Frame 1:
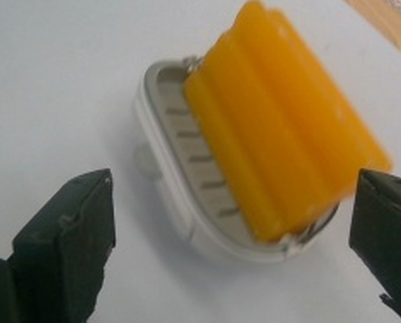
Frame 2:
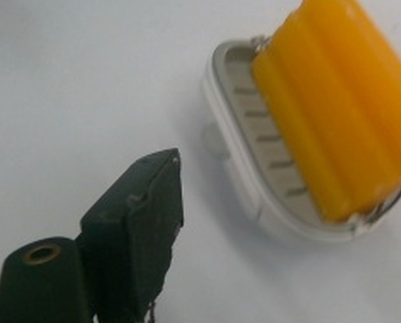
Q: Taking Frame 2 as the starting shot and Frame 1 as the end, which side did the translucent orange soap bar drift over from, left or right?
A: right
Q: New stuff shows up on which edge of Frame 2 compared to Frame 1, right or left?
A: left
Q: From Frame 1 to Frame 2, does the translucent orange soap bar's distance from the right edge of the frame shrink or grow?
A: shrink
